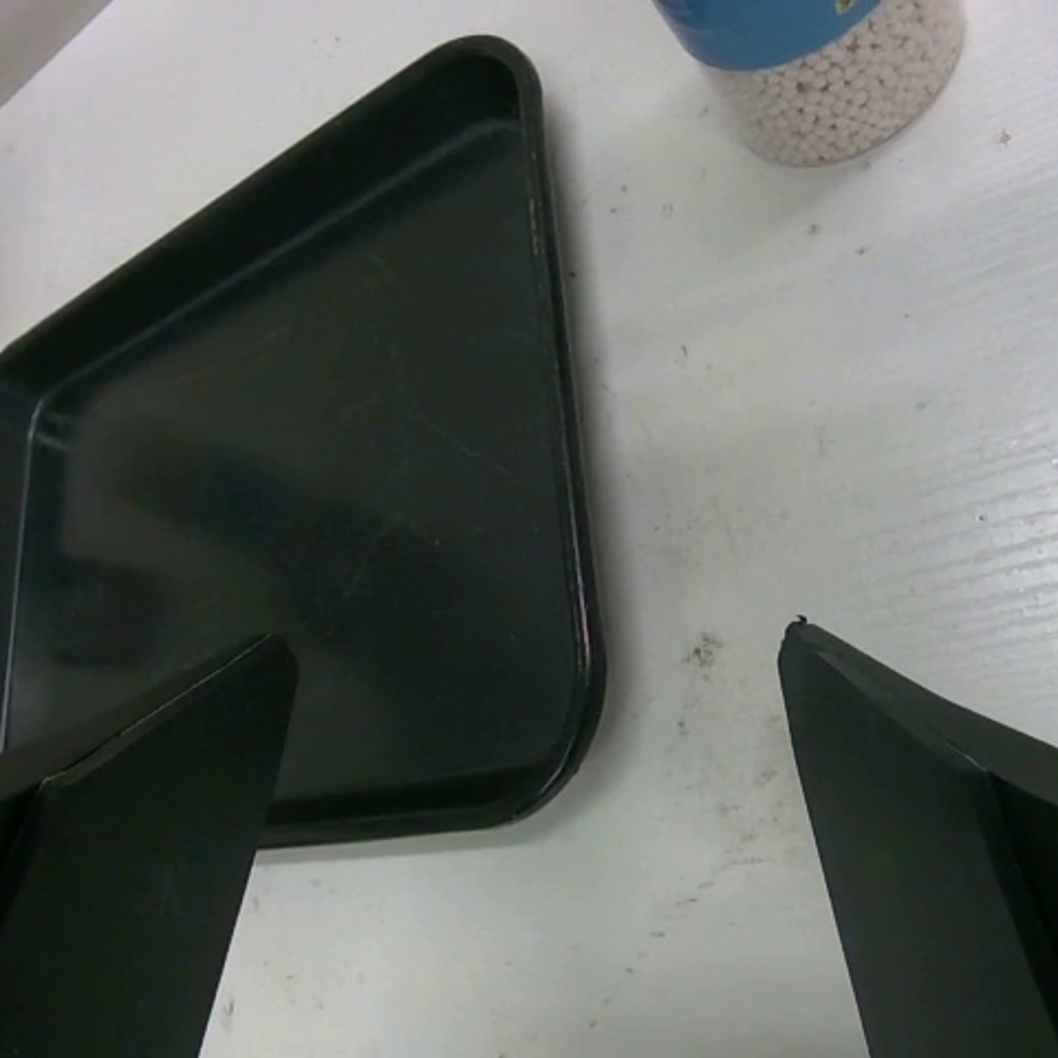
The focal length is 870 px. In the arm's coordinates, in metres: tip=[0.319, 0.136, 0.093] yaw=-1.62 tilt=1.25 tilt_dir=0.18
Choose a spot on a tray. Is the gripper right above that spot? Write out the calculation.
Tray: at (298, 428)
Where the gripper would land: (716, 691)
Gap right in the picture ~ -0.152 m
Gap up in the picture ~ 0.106 m
Picture right, in the arm's axes = (cos(yaw), sin(yaw)) = (cos(-1.62), sin(-1.62)) = (-0.049, -0.999)
Picture up, in the arm's axes = (-sin(yaw), cos(yaw)) = (0.999, -0.049)
Move = gap right * picture right + gap up * picture up = -0.152 * (-0.049, -0.999) + 0.106 * (0.999, -0.049) = (0.113, 0.147) m
Target = tip + move = (0.319, 0.136) + (0.113, 0.147) = (0.432, 0.283) m
Distance to move = sqrt(0.113**2 + 0.147**2) = 0.185 m
Lined up (within 0.02 m)? 0.185 >= 0.02, so no
